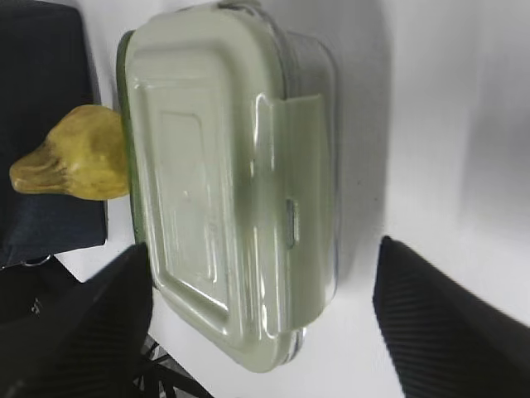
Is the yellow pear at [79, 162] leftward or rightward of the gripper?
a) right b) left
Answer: b) left
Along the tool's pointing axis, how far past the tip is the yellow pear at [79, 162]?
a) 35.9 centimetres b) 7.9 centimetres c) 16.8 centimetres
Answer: c) 16.8 centimetres
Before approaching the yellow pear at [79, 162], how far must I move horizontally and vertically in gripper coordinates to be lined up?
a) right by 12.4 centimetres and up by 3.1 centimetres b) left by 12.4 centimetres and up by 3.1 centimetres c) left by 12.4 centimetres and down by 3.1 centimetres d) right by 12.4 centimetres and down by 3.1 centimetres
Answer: c) left by 12.4 centimetres and down by 3.1 centimetres
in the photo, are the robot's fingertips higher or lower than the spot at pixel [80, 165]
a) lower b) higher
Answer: a) lower
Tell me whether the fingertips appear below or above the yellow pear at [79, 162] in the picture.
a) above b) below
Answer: b) below
